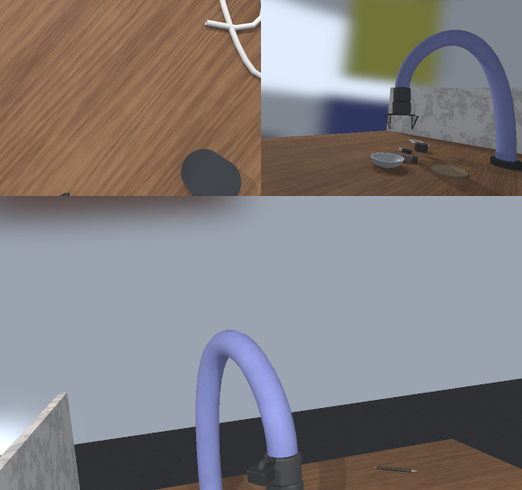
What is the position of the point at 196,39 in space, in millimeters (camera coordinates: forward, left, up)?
(204, -68, 60)

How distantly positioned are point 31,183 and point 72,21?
0.168 metres

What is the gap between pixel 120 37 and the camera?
0.199m

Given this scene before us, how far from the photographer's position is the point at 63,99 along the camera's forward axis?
0.199 m

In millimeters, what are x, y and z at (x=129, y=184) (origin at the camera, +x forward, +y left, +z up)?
(208, 1, -91)

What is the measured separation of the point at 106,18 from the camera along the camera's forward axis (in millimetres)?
198

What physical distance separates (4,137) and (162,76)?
0.556ft

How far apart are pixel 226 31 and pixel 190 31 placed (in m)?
0.037

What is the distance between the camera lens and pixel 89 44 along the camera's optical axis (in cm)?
19.8

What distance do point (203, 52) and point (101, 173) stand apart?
16.3cm

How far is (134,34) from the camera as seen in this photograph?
7.88 inches

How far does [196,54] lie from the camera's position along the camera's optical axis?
20.5 cm

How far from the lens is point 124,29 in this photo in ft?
0.654

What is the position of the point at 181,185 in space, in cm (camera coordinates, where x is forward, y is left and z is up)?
(21.1, -5.4, -9.3)

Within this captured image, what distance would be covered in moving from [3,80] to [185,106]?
184 mm

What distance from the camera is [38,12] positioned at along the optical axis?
0.635 ft

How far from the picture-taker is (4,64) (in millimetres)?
194

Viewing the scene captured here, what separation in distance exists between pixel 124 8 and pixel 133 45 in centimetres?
3.8
